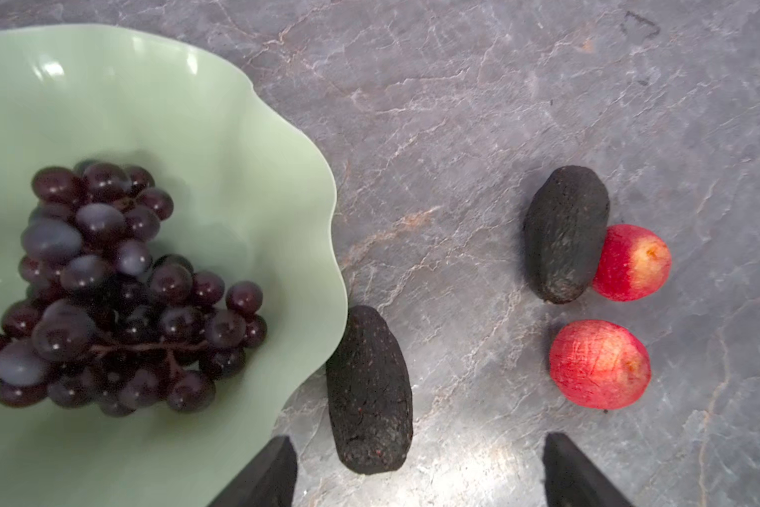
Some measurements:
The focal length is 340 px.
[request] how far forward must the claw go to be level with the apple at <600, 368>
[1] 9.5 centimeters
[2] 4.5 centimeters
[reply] 1
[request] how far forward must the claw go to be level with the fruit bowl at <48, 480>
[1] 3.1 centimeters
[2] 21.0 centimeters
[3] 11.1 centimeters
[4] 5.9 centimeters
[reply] 1
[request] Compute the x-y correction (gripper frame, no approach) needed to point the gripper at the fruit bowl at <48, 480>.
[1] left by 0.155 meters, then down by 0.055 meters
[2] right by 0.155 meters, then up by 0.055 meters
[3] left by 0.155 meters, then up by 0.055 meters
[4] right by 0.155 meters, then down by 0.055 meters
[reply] 1
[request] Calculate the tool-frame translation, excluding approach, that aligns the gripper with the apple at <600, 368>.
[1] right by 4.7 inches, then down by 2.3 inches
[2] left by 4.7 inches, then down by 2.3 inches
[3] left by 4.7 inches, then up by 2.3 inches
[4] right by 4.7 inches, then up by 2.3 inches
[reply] 1
